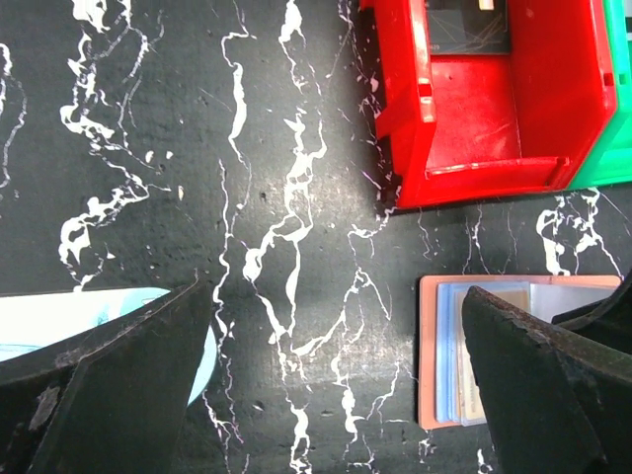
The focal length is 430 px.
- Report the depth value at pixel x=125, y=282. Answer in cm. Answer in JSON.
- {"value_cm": 26.5}
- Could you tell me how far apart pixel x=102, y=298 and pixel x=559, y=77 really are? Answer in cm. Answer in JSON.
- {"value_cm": 31.2}
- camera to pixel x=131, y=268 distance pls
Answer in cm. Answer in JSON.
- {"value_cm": 26.6}
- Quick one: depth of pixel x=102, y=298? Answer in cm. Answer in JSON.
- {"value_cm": 26.0}
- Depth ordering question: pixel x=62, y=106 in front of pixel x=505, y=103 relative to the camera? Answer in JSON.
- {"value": true}
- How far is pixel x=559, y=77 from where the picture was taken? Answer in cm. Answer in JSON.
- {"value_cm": 25.9}
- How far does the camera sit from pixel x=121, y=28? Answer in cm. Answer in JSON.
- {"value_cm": 26.9}
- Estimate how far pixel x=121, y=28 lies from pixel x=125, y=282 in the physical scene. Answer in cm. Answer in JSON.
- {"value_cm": 15.7}
